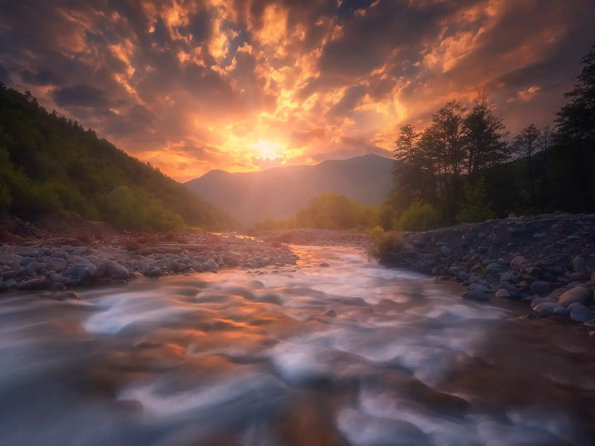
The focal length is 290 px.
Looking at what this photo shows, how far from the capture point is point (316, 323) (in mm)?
4841

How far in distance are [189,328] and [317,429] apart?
2.77 metres

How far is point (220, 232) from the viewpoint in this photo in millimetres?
37272

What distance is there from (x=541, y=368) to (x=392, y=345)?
1594mm

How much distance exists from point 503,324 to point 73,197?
62.8 ft

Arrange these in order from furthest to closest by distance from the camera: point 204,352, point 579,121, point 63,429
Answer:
point 579,121 > point 204,352 > point 63,429

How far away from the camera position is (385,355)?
386 centimetres

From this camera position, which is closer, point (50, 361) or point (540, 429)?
point (540, 429)

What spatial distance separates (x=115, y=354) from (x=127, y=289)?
300 centimetres

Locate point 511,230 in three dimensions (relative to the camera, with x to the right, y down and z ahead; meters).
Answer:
(5.69, 0.23, 8.29)

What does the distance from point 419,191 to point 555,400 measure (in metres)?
23.7

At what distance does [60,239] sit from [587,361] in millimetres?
13219

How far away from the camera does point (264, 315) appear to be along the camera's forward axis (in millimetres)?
5163

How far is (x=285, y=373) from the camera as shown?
10.8 ft

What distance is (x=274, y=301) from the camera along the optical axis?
6018 millimetres

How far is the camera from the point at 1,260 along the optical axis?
602 cm

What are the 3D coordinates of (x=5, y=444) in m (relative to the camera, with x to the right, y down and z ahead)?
(-2.28, 1.73, 2.00)

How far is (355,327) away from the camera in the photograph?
4.77 metres

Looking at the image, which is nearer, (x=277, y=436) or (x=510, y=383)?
(x=277, y=436)

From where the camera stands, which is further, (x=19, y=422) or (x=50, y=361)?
(x=50, y=361)

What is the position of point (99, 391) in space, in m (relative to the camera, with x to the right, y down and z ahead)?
(-2.01, 1.71, 2.69)

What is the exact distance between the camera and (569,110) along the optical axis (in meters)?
20.7

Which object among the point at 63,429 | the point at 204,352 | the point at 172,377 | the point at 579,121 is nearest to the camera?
the point at 63,429
